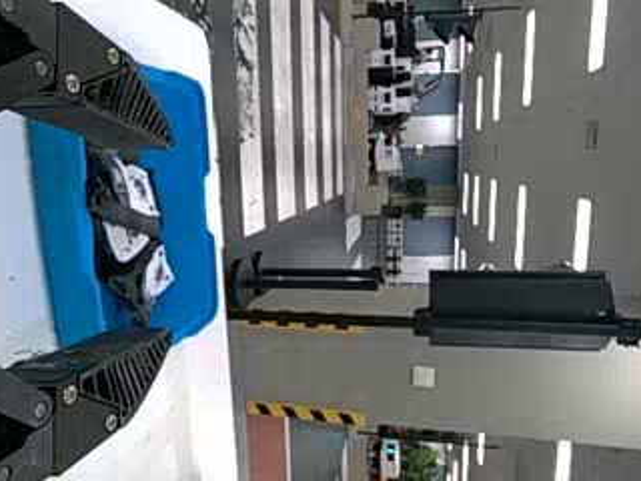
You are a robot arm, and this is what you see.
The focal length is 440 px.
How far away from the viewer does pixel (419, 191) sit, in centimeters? About 1069.9 centimeters from the camera.
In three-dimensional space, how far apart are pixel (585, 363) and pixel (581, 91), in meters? Best guess: 3.097 meters.
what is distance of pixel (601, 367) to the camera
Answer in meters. Somewhere near 2.403 meters.
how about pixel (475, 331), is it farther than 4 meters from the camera No.
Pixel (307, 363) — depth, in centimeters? Maybe 276.7 centimeters.
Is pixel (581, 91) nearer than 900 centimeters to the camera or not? Yes.
